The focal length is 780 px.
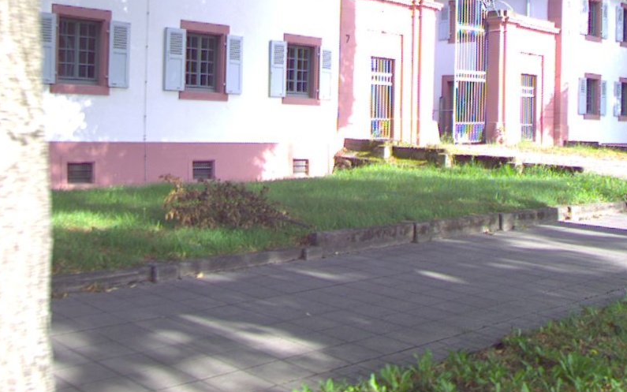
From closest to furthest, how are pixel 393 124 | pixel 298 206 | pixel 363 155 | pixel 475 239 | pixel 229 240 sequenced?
pixel 229 240 < pixel 475 239 < pixel 298 206 < pixel 363 155 < pixel 393 124

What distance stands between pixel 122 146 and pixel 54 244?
9.49 metres

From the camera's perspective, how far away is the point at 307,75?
20.8m

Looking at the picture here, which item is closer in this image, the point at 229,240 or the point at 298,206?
the point at 229,240

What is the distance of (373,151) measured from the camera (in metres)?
20.6

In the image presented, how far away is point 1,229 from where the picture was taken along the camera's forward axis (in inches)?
313

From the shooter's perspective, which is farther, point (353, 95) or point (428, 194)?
point (353, 95)

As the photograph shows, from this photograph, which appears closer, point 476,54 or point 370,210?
point 370,210

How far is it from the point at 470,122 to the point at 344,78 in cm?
1291

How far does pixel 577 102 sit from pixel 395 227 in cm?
2382

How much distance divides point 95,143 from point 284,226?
8.56 metres

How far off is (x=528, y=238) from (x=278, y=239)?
321cm

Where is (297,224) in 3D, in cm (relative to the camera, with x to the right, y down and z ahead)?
(-19, 30, 870)

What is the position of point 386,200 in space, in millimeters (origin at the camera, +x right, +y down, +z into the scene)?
(981, 50, 10991)

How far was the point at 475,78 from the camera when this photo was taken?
88.4ft

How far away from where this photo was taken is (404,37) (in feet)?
77.2

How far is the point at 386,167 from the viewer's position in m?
18.5

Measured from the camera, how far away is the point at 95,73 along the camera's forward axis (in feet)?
52.8

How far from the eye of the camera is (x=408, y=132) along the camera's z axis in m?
23.8

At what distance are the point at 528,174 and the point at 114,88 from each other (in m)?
8.70

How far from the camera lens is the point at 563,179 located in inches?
583

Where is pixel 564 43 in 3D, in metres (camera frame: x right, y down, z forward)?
(9.31, -5.51, 29.96)

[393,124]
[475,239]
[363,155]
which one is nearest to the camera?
[475,239]
